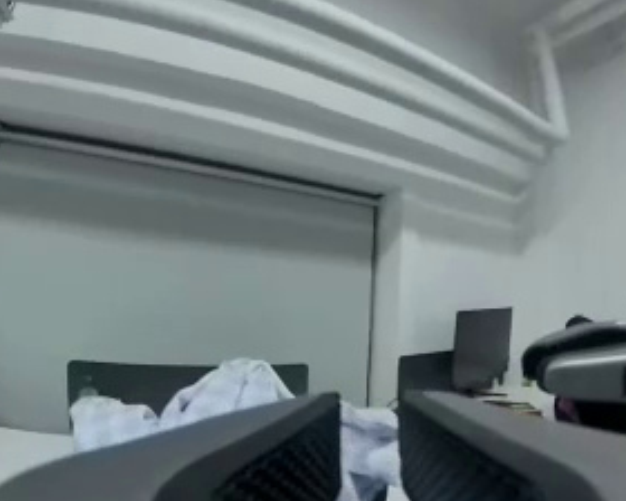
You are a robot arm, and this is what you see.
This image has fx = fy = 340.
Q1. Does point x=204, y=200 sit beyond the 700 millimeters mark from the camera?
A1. Yes

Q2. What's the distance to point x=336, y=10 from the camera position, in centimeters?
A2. 81.3 centimeters

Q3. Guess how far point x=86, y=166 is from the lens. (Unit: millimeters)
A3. 1223 millimeters

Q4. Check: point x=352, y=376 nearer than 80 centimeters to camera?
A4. No

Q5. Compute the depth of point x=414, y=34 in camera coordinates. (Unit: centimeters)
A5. 155.6 centimeters

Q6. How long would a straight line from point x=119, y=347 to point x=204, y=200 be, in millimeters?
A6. 671 millimeters

